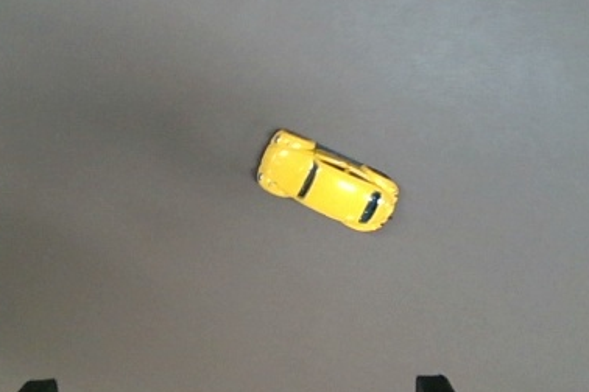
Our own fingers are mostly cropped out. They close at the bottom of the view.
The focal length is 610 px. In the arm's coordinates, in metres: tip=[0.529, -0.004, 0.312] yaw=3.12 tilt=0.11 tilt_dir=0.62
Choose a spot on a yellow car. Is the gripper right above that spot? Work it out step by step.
Yellow car: pixel (329, 182)
Going straight down, the gripper lands at: (293, 182)
Gap right in the picture ≈ 0.025 m
Gap up in the picture ≈ 0.001 m
Picture right, in the arm's axes = (cos(yaw), sin(yaw)) = (cos(3.12), sin(3.12)) = (-1.000, 0.022)
Picture up, in the arm's axes = (-sin(yaw), cos(yaw)) = (-0.022, -1.000)
Move = gap right × picture right + gap up × picture up = 0.025 × (-1.000, 0.022) + 0.001 × (-0.022, -1.000) = (-0.025, 0.000) m
Target = tip + move = (0.529, -0.004) + (-0.025, 0.000) = (0.504, -0.004) m
Distance to move = √((-0.025)² + 0.000²) = 0.025 m
Lined up (within 0.02 m)? 0.025 ≥ 0.02, so no
